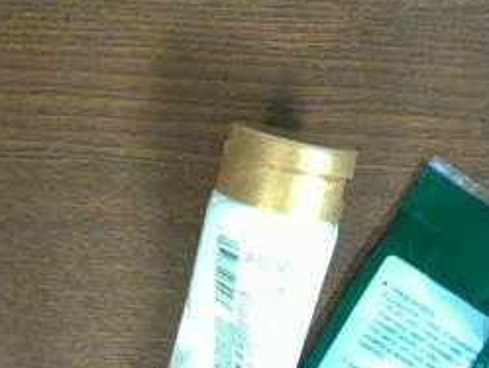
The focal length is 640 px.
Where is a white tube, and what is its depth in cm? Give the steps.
Pixel: (271, 219)
Opposite edges: (183, 314), (300, 345)
Size in the image = √((300 - 183)² + (345 - 314)²) = 121 px
Real size ≈ 4.5 cm
Distance from the camera = focal length · real size / size in the image = 640 · 4.5 / 121 = 23.8 cm
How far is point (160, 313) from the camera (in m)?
0.269
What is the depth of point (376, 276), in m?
0.264
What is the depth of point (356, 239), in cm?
26.9
